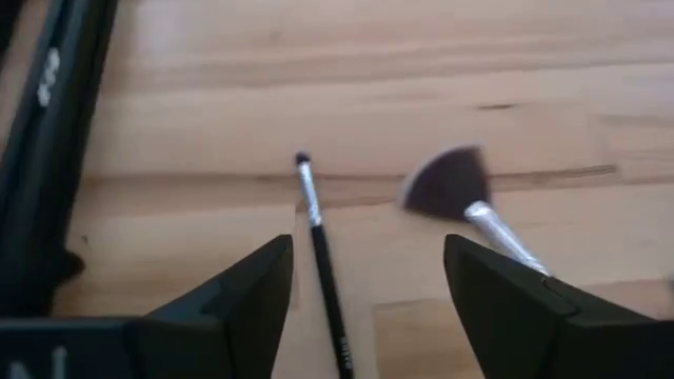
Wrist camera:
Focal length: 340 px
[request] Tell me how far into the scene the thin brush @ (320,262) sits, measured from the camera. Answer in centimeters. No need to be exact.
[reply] 14 cm
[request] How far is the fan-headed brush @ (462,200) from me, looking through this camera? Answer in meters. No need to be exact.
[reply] 0.15 m
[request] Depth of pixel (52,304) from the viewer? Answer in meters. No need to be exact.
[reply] 0.13 m
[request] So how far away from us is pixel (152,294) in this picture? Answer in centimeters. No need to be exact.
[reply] 14 cm
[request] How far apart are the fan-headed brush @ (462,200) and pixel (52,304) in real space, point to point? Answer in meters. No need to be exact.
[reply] 0.18 m
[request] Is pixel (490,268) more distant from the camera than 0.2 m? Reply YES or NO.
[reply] NO
